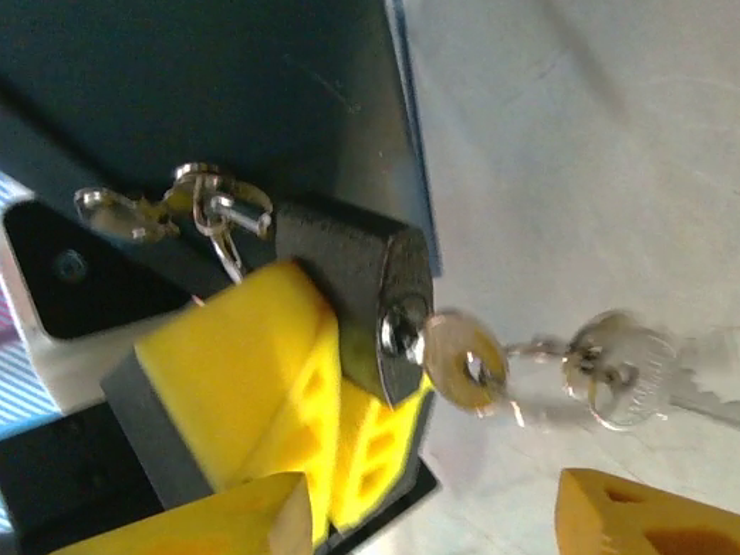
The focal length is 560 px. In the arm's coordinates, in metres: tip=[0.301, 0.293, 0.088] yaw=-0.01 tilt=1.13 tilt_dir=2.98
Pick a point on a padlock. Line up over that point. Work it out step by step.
Padlock: pixel (351, 284)
Going straight down, the gripper lands at: (737, 399)
Error right in the image ~ -0.013 m
Error up in the image ~ 0.036 m
Image right, in the arm's axes = (cos(yaw), sin(yaw)) = (cos(-0.01), sin(-0.01)) = (1.000, -0.010)
Image up, in the arm's axes = (-sin(yaw), cos(yaw)) = (0.010, 1.000)
Move = error right * image right + error up * image up = -0.013 * (1.000, -0.010) + 0.036 * (0.010, 1.000) = (-0.013, 0.036) m
New position = tip + move = (0.301, 0.293) + (-0.013, 0.036) = (0.288, 0.329) m
Length of the move = sqrt((-0.013)**2 + 0.036**2) = 0.038 m
Lined up before moving (within 0.02 m)? 0.038 >= 0.02, so no
